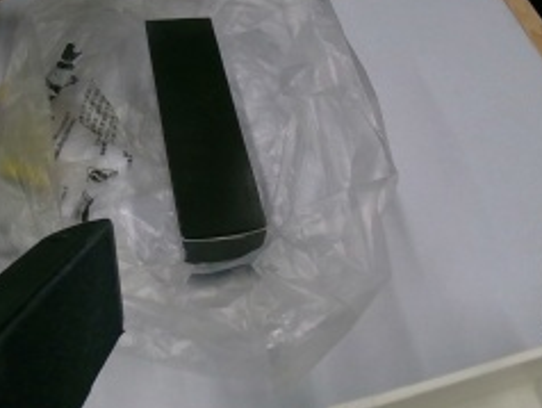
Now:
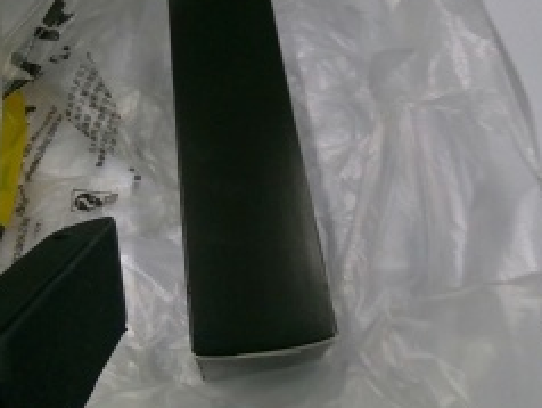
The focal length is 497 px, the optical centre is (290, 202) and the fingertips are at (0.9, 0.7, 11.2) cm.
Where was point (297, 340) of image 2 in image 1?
[244, 229]
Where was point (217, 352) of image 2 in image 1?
[198, 236]
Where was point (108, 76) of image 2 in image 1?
[105, 93]
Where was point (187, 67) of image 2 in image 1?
[165, 86]
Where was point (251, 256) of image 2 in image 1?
[214, 186]
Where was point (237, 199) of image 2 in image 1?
[204, 155]
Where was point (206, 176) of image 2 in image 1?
[186, 144]
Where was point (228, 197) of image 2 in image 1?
[198, 154]
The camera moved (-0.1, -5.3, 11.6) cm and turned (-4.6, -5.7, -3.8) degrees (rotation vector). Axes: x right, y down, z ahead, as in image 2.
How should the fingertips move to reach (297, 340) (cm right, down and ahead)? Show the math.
Same point in image 1: (244, 229)
Lens distortion: small
With the camera's turn undone = (244, 229) rotated by (4.6, 5.7, 3.8) degrees = (293, 188)
Shift in y = 188 − 340 = -152 px
Pixels from centre = 188 − 202 = -14 px
Depth = (focal length × move down − pixels from centre × move ahead) ÷ shift = (497 × (-5.3) − (-14) × 11.6) ÷ (-152) = (-2634.1 − (-162.4)) ÷ (-152) = -2471.7 ÷ (-152) = 16.3 cm
Right of the camera = (x − centre x) × depth ÷ focal length = (297 − 290) × 16.3 ÷ 497 = 0.2 cm
Down from the camera = (y − centre y) × depth ÷ focal length = (340 − 202) × 16.3 ÷ 497 = 4.5 cm
From the fingertips = (right, down, depth) − fingertips = (0.2, 4.5, 16.3) − (0.9, 0.7, 11.2) = (-0.7, 3.8, 5.1) cm
If I closed now, would that point be between the fingertips? no
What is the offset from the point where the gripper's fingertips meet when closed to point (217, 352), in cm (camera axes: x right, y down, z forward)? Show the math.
Same point in image 1: (198, 236)
Lens distortion: small
With the camera's turn undone = (198, 236) rotated by (4.6, 5.7, 3.8) degrees = (248, 191)
Shift in y = 191 − 352 = -161 px
Pixels from centre = 191 − 202 = -11 px
Depth = (focal length × move down − pixels from centre × move ahead) ÷ shift = (497 × (-5.3) − (-11) × 11.6) ÷ (-161) = (-2634.1 − (-127.6)) ÷ (-161) = -2506.5 ÷ (-161) = 15.6 cm
Right of the camera = (x − centre x) × depth ÷ focal length = (217 − 290) × 15.6 ÷ 497 = -2.3 cm
Down from the camera = (y − centre y) × depth ÷ focal length = (352 − 202) × 15.6 ÷ 497 = 4.7 cm
From the fingertips = (right, down, depth) − fingertips = (-2.3, 4.7, 15.6) − (0.9, 0.7, 11.2) = (-3.2, 4.0, 4.4) cm
If I closed now, would that point be between the fingertips? no
